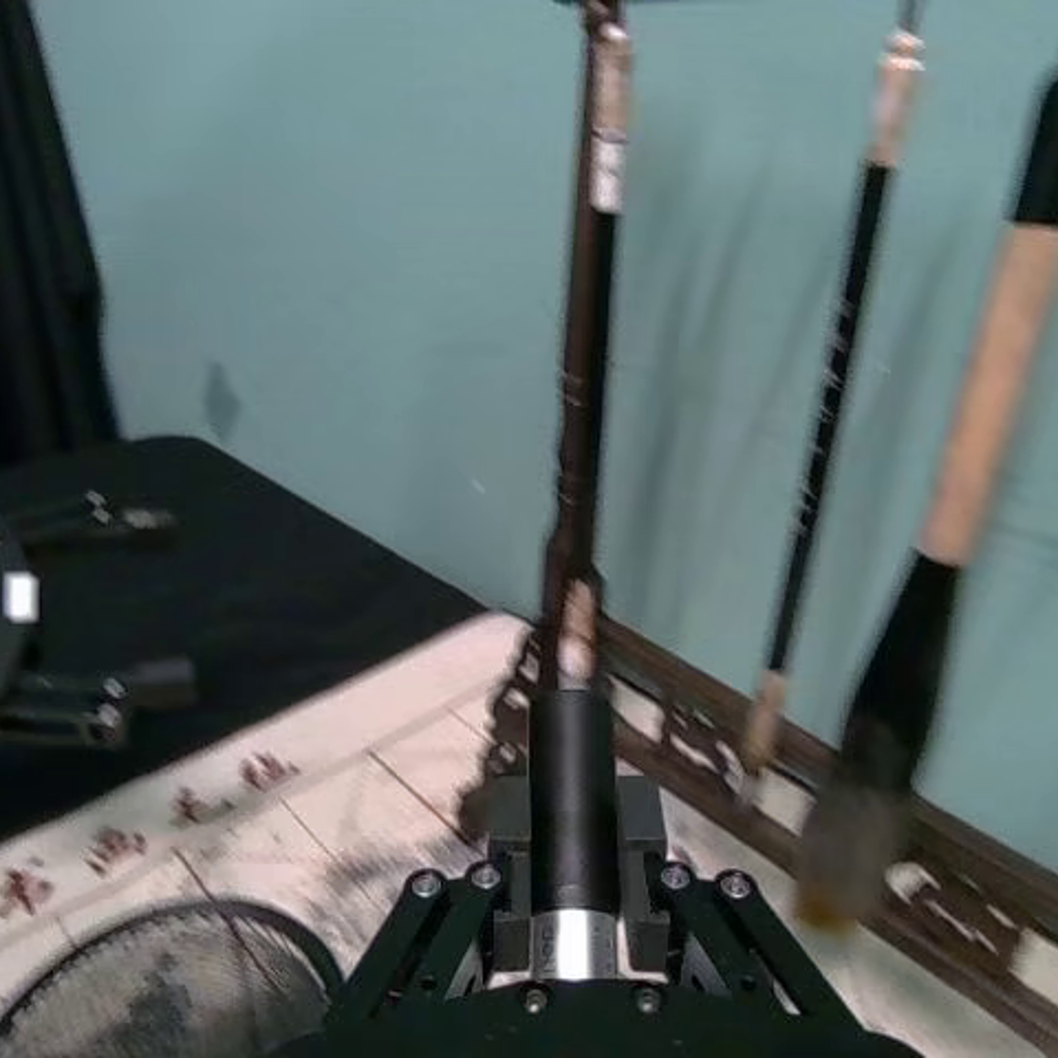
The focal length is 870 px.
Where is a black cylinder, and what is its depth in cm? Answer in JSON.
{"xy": [569, 726], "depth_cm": 16.4}
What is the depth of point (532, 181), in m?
0.442
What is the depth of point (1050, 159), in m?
0.179
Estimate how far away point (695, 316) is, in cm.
39.6
